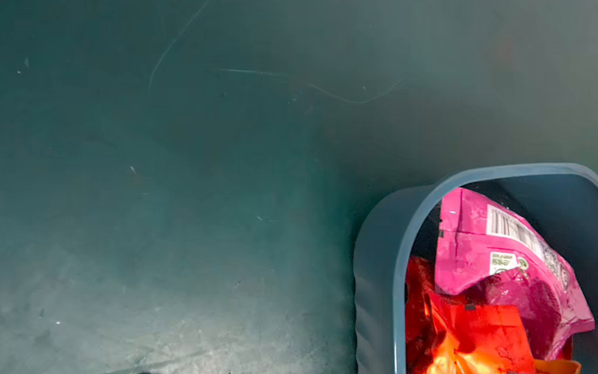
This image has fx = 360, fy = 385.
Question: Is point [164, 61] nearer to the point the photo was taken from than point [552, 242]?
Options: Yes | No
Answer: Yes

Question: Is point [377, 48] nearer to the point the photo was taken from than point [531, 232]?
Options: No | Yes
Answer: No

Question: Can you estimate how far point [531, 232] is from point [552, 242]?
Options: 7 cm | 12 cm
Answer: 7 cm

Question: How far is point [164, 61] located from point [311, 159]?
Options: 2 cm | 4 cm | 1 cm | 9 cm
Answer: 9 cm

